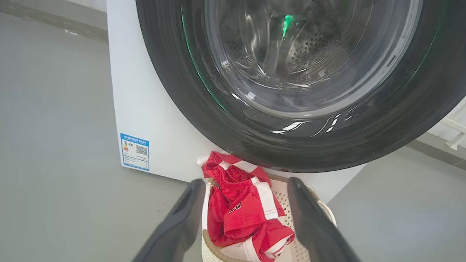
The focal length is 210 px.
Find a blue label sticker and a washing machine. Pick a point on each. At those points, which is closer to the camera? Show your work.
Blue label sticker: at (135, 145), depth ≈ 50.7 cm
Washing machine: at (298, 84), depth ≈ 40.1 cm
Comparison: 40.1 < 50.7
Closer to the camera: washing machine
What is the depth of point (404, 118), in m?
0.327
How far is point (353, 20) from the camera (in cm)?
32.7
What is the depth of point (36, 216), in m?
0.417
